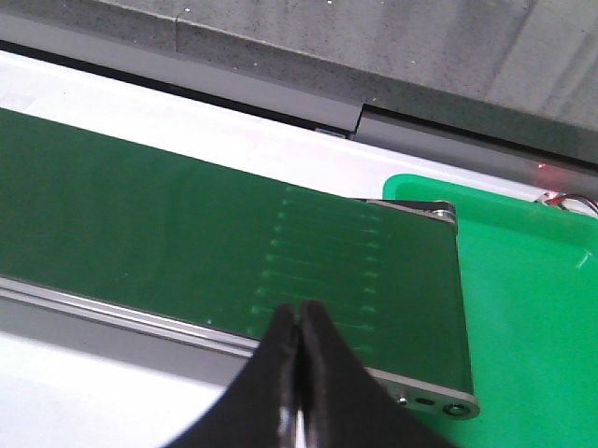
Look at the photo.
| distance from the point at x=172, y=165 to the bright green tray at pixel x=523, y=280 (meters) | 0.34 |
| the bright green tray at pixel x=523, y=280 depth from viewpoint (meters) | 0.44 |
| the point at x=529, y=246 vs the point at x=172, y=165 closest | point at x=172, y=165 |
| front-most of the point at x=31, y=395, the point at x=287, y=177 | point at x=31, y=395 |
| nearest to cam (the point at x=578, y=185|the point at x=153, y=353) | point at x=153, y=353 |
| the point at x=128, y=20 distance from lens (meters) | 0.49 |
